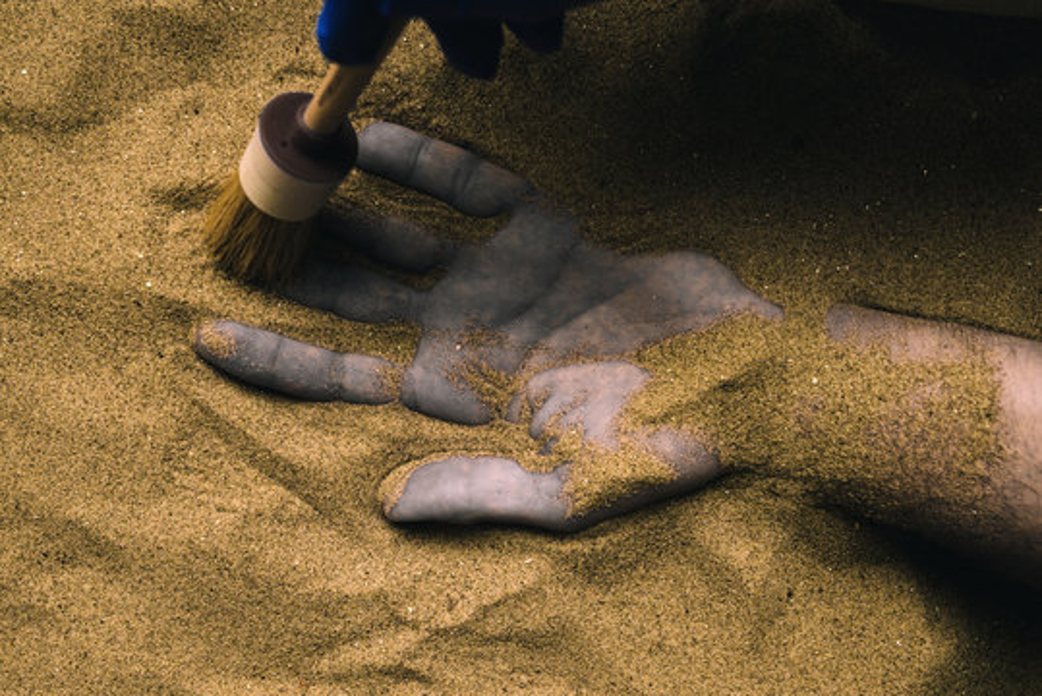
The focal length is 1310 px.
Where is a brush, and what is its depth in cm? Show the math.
Location: (289, 176)
Opposite edges: (231, 273), (401, 22)
Span in pixels = sqrt((401 - 231)^2 + (273 - 22)^2) = 303 px
True span ≈ 8.8 cm
Depth = focal length * true span / span in pixels = 1310 * 8.8 / 303 = 38.0 cm
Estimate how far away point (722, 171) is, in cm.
40.8
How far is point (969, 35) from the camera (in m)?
0.391
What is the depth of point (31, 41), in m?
0.414
